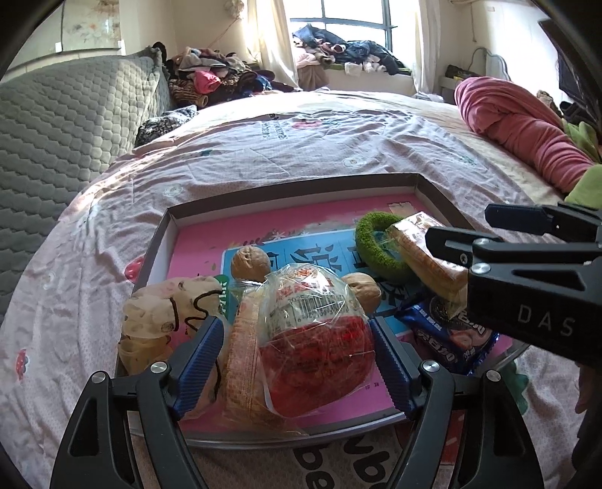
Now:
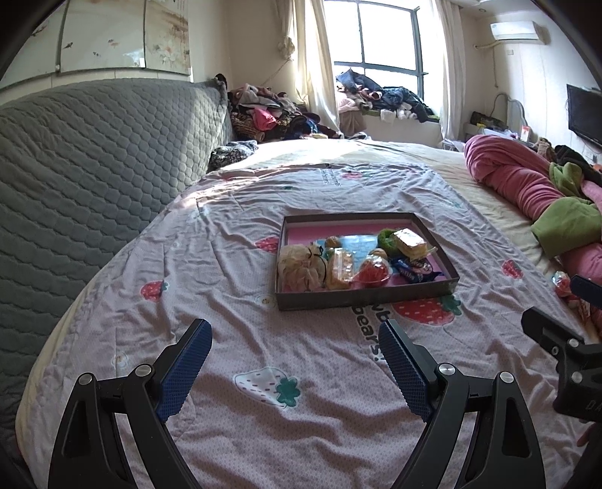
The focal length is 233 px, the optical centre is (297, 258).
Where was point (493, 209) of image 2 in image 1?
[511, 168]
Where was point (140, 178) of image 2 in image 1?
[37, 184]
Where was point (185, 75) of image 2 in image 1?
[114, 49]
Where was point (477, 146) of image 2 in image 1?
[475, 88]
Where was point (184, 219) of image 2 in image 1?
[70, 230]
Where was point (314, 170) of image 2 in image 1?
[253, 124]
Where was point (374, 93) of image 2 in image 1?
[337, 46]
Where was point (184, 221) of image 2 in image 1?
[69, 234]
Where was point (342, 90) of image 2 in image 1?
[301, 45]
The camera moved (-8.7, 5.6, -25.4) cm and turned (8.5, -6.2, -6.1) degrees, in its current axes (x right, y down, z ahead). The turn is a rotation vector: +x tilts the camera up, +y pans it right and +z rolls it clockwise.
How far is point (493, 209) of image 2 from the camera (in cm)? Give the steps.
Same point in image 1: (511, 168)
Lens distortion: too large to triangulate
Depth by eye ~ 57.7 cm
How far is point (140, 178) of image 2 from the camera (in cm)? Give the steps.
Same point in image 1: (37, 184)
Lens distortion: too large to triangulate
Depth by eye ~ 63.6 cm
